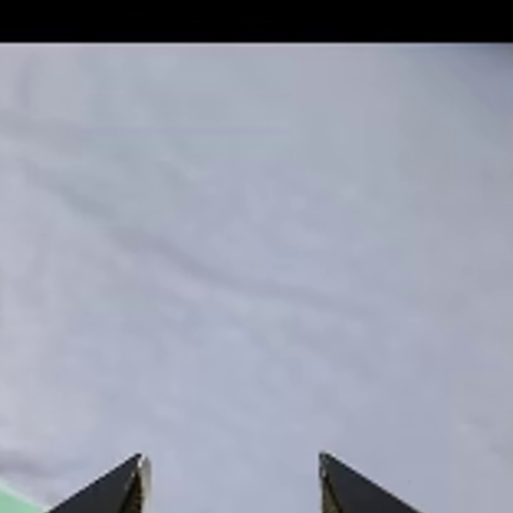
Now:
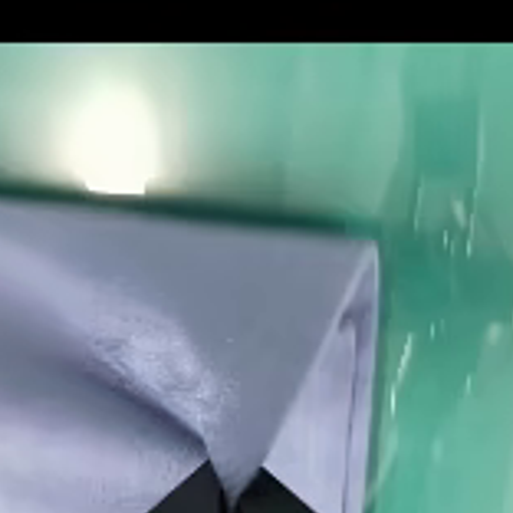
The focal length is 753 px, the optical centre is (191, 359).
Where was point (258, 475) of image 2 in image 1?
on the gripper
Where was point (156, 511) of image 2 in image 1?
on the gripper
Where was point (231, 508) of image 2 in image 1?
on the gripper
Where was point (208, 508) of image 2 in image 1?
on the gripper
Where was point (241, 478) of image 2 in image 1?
on the gripper
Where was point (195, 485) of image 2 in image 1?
on the gripper
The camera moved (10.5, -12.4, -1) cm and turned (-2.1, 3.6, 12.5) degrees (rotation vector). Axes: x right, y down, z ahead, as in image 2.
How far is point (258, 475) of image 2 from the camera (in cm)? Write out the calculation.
In image 1: it moves with the camera, so can't triangulate
Depth ≈ 15.2 cm
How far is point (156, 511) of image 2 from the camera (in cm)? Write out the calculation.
In image 1: it moves with the camera, so can't triangulate
Depth ≈ 13.4 cm
